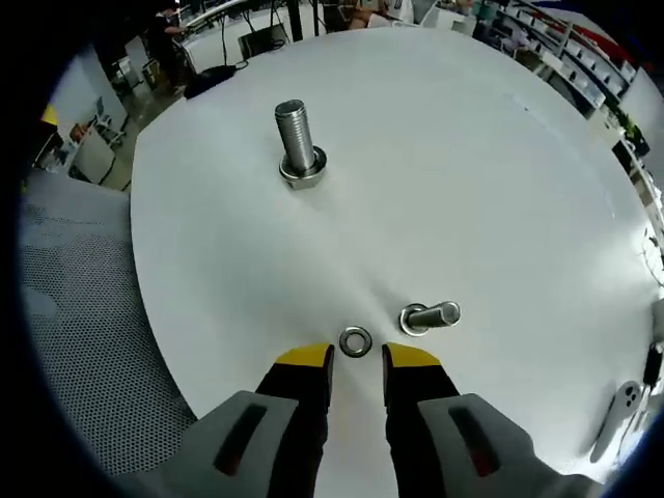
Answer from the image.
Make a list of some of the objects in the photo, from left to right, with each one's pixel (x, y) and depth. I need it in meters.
1. silver metal bolt: [291, 117], 0.109 m
2. silver metal bolt: [416, 319], 0.102 m

